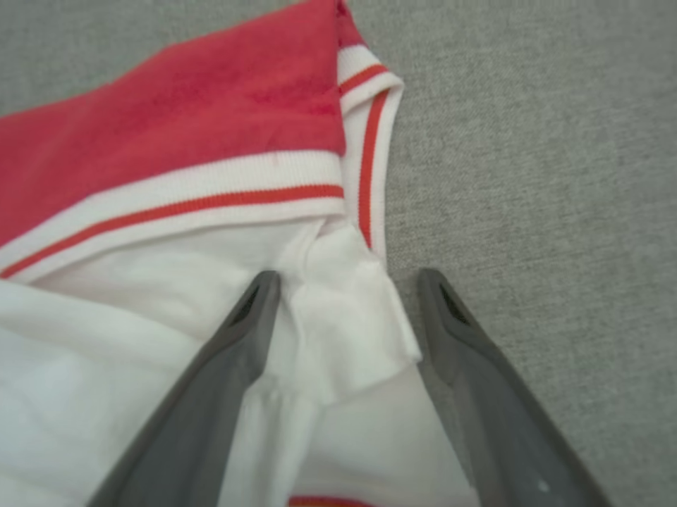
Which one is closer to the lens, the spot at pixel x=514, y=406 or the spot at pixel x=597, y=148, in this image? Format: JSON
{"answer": "spot at pixel x=514, y=406"}

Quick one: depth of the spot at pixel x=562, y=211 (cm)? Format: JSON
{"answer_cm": 9.8}

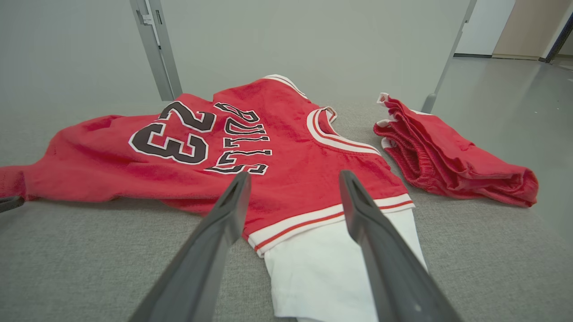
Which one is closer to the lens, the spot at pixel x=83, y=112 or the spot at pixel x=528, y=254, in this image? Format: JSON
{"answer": "spot at pixel x=528, y=254"}

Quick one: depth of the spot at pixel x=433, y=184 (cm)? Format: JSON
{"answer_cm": 23.2}

